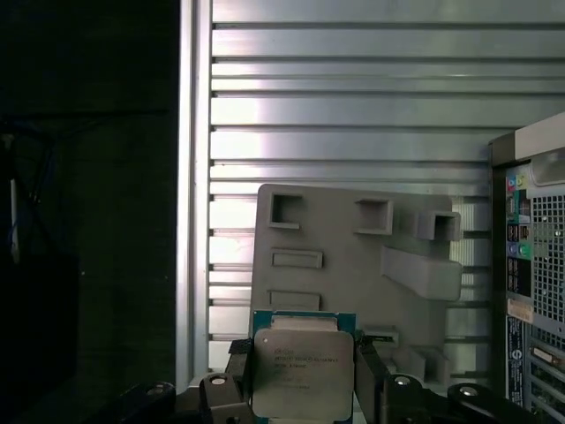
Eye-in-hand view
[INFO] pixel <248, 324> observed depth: 39.5 centimetres
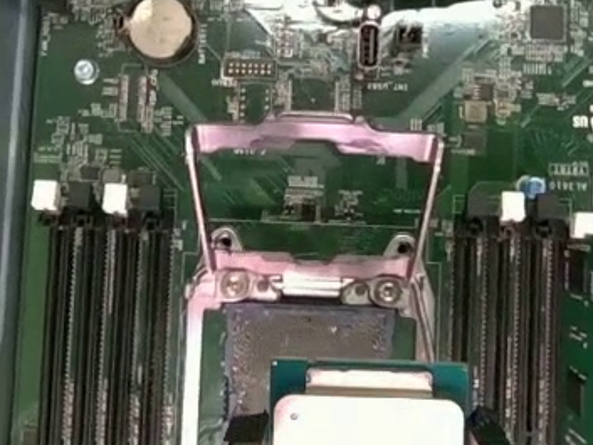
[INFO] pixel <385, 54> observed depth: 20.7 centimetres
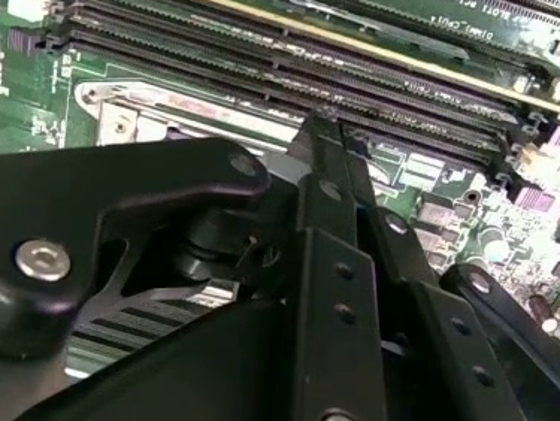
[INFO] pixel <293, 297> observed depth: 8.4 centimetres
